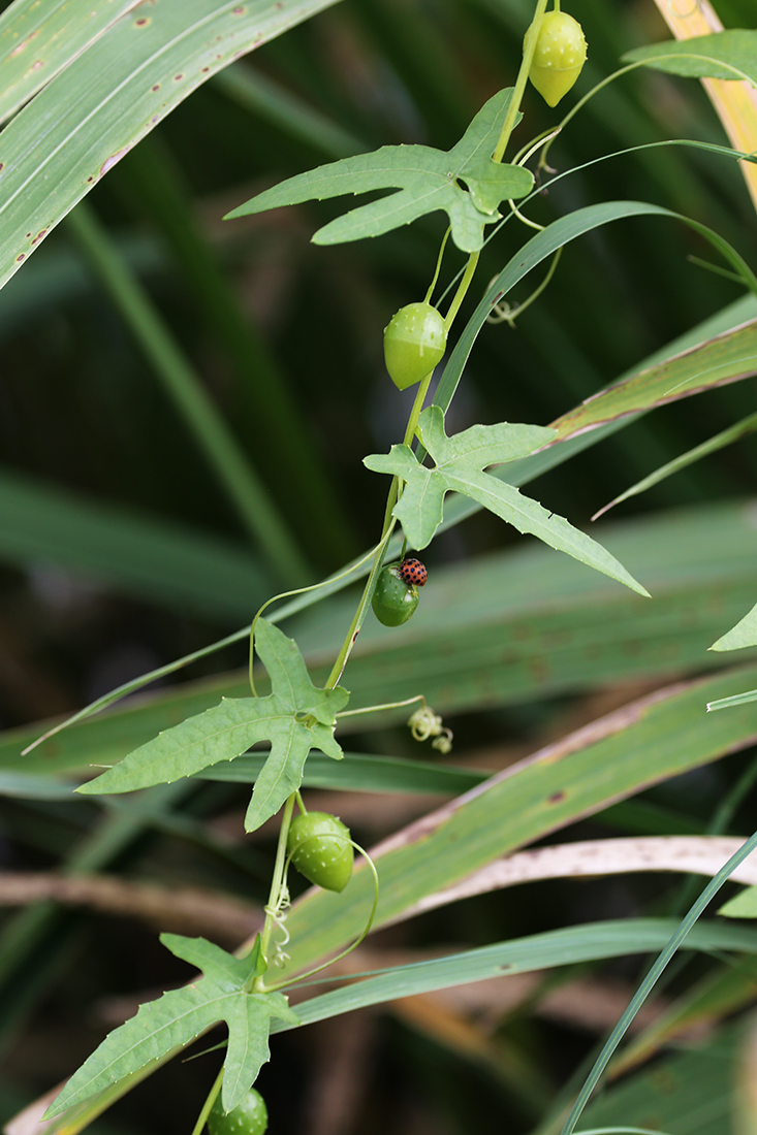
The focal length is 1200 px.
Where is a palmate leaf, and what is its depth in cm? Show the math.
Position in the image: (415, 184)
Edges: (226, 218), (527, 170)
Span in the image = √((527 - 226)² + (218 - 170)²) = 305 px
Real span ≈ 5.6 cm
Depth = focal length · real span / span in the image = 1200 · 5.6 / 305 = 22.0 cm
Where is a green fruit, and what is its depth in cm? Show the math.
Position in the image: (557, 56)
Edges: (550, 105), (564, 11)
Span in the image = √((564 - 550)² + (105 - 11)²) = 95 px
Real span ≈ 1.8 cm
Depth = focal length · real span / span in the image = 1200 · 1.8 / 95 = 22.7 cm
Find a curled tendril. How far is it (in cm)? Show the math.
Position in the image: (282, 928)
Edges: (280, 968), (282, 886)
Span in the image = √((282 - 280)² + (968 - 886)²) = 82 px
Real span ≈ 1.7 cm
Depth = focal length · real span / span in the image = 1200 · 1.7 / 82 = 24.9 cm
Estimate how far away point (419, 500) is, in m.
0.211
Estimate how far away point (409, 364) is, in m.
0.220
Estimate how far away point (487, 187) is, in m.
0.222
